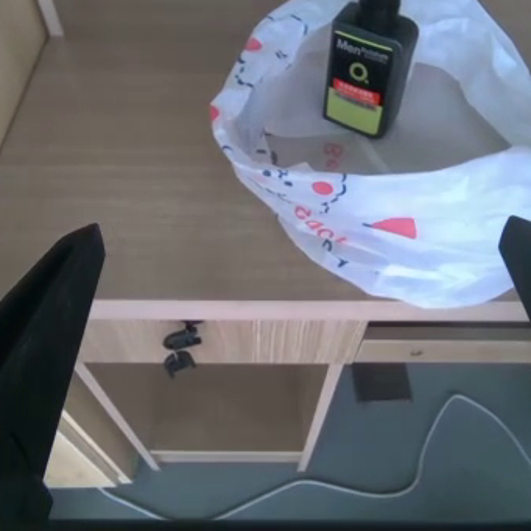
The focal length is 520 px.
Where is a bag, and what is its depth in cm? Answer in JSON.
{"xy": [393, 204], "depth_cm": 27.7}
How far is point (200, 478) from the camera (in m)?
0.964
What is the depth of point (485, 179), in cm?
28.1
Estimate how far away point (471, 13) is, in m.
0.457
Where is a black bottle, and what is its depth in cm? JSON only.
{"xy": [374, 35], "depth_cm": 39.0}
